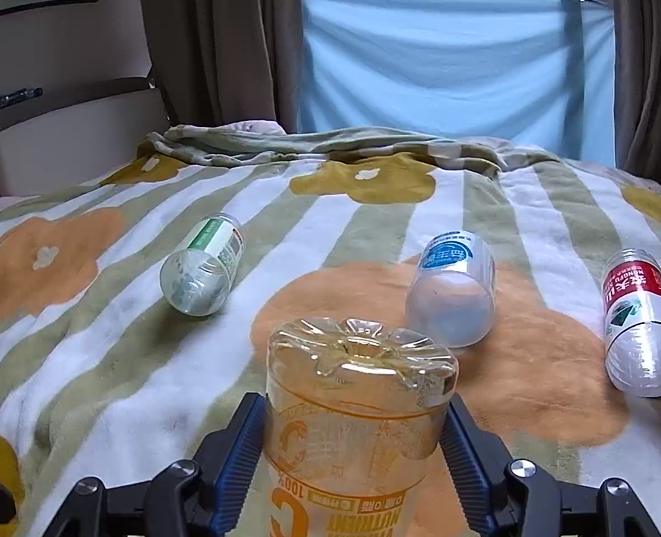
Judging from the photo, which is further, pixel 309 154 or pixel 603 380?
pixel 309 154

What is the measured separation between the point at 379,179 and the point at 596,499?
0.508 m

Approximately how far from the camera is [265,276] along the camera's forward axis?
318 mm

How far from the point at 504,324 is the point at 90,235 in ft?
1.779

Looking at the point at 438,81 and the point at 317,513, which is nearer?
the point at 317,513

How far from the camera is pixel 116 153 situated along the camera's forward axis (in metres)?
0.848

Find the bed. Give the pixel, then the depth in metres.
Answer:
(123, 379), 0.206 metres

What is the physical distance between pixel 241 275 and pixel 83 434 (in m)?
0.203

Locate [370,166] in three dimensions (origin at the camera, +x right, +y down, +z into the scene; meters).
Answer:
(0.066, -0.176, 0.570)

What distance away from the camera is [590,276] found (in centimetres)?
26.7

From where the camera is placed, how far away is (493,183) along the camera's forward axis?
0.486 m

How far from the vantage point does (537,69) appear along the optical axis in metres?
0.809

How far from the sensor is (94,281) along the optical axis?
34.5 centimetres

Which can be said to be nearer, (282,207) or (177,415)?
(177,415)

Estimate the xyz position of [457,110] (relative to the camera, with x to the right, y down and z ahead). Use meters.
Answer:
(0.382, -0.502, 0.945)

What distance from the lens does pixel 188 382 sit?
0.663ft

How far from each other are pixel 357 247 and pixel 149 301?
0.701ft

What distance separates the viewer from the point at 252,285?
0.306 metres
